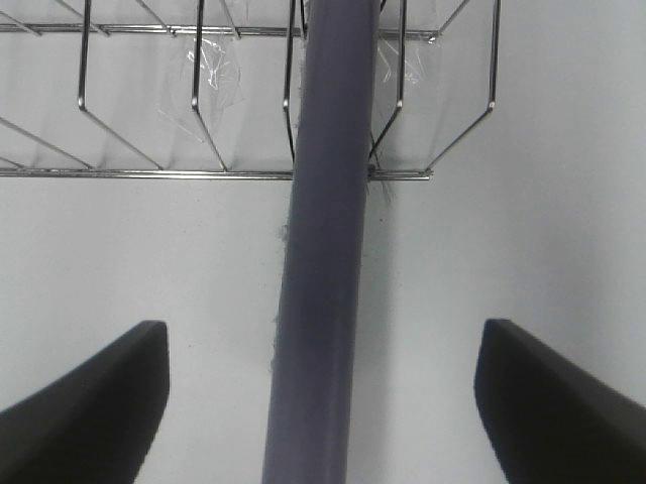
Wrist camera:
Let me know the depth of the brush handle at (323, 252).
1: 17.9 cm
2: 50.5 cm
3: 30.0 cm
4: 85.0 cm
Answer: 1
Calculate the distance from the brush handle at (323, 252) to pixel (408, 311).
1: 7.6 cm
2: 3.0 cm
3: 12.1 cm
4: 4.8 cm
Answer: 3
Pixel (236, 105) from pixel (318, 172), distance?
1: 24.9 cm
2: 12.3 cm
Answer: 2
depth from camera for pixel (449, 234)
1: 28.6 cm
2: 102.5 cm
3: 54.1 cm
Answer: 1
